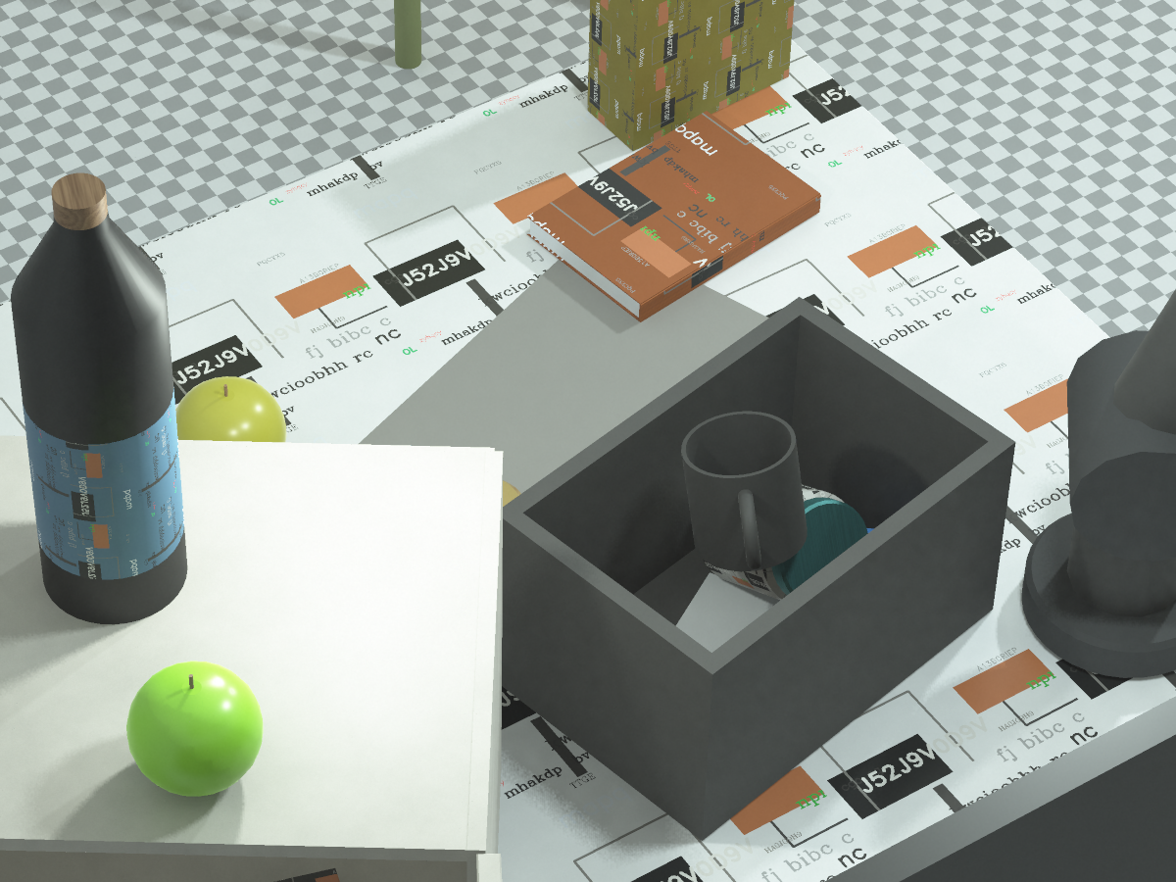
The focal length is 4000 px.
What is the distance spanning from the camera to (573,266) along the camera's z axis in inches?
121.30

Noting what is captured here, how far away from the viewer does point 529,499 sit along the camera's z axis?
2.67 m

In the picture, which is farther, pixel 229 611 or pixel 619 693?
pixel 619 693

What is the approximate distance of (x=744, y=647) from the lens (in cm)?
258.6

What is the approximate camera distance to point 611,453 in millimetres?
2711

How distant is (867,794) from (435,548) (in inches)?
16.81

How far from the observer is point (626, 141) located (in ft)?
10.44

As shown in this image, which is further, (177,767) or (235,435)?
(235,435)

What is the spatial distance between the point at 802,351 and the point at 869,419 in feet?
0.23

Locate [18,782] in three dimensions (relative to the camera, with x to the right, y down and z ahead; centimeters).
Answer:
(-33.1, 19.8, 232.1)

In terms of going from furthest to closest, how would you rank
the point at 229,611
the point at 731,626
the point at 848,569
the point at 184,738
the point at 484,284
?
1. the point at 484,284
2. the point at 731,626
3. the point at 848,569
4. the point at 229,611
5. the point at 184,738

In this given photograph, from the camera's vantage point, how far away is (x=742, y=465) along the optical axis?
8.974 feet

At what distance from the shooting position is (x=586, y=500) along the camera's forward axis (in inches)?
107.12

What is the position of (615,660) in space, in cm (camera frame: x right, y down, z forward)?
(1.9, 14.5, 265.0)

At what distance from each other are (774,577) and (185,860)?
1.465ft

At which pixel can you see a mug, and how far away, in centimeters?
[744, 491], 265.2 centimeters

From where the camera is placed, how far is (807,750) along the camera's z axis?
273.8 cm

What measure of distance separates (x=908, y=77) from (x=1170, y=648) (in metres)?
1.53
